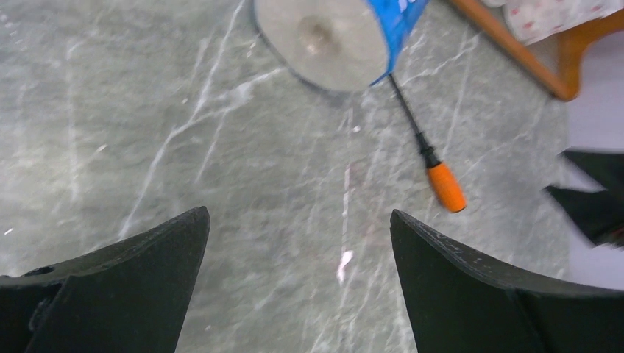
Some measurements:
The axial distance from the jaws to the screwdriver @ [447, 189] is 6 in.
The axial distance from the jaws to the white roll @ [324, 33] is 6 in.
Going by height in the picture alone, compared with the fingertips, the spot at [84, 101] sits higher.
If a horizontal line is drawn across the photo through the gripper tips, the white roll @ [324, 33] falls above it.
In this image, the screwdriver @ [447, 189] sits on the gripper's right.
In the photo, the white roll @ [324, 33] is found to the right of the gripper.
